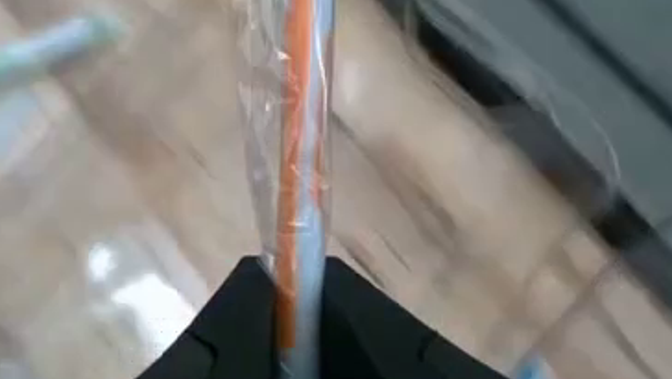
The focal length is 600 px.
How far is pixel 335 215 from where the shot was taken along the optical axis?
1.149 feet

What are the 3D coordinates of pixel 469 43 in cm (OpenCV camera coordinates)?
(9.2, -10.3, 44.5)

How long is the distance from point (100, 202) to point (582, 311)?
0.285 meters

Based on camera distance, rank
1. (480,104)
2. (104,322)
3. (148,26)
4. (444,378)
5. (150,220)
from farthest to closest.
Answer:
(480,104) > (148,26) > (150,220) > (104,322) > (444,378)

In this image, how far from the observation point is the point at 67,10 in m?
0.345

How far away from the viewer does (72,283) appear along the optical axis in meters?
0.280

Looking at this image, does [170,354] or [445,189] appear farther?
[445,189]

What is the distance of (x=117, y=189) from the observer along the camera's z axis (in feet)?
1.015

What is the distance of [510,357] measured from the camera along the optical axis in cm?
35.1

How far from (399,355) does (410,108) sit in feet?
1.126

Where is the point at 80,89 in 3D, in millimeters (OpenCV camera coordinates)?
(-146, -57, 325)

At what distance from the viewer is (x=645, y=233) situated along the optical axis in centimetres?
42.0

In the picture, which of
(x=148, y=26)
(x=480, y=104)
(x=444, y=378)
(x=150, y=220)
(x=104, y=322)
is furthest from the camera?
(x=480, y=104)

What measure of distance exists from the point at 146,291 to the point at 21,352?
6.5 centimetres

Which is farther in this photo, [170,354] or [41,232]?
[41,232]

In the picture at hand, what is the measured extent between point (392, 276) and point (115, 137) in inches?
6.83

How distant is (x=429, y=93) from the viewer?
41.5 centimetres

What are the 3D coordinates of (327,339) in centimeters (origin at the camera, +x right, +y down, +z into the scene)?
(-0.1, 2.1, 8.7)

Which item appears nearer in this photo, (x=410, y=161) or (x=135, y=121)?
(x=135, y=121)

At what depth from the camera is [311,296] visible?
9.3 cm

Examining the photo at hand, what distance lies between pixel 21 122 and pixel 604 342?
13.96 inches

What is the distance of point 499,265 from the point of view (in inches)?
14.77

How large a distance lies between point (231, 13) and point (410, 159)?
0.149m
